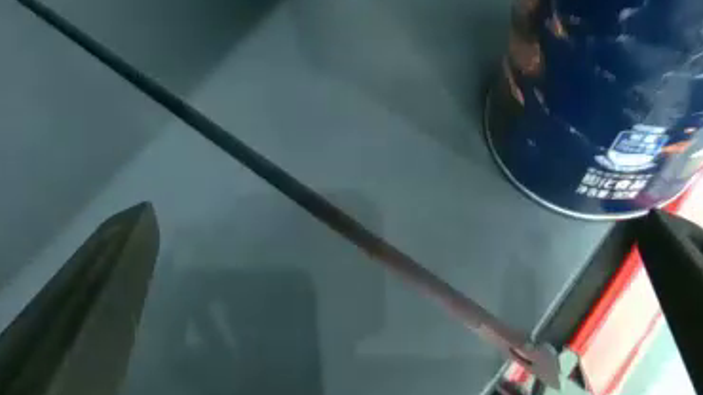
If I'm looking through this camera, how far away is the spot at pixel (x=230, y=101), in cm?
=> ~21.3 centimetres
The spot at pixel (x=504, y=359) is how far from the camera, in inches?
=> ~6.6 inches
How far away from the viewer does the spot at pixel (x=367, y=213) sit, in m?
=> ~0.191 metres
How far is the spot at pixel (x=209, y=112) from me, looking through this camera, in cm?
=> ~21.2 centimetres
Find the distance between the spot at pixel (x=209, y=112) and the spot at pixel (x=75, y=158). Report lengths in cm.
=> ~4.7 centimetres
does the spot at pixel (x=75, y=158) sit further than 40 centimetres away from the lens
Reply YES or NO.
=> NO
